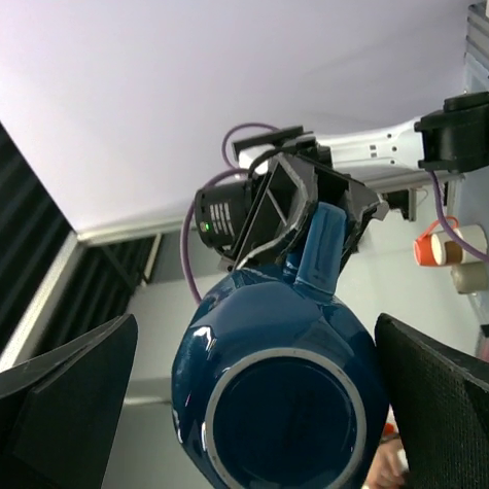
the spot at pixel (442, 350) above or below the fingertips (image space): below
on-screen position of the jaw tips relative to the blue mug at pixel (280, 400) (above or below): above
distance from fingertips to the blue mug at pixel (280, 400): 4.3 cm
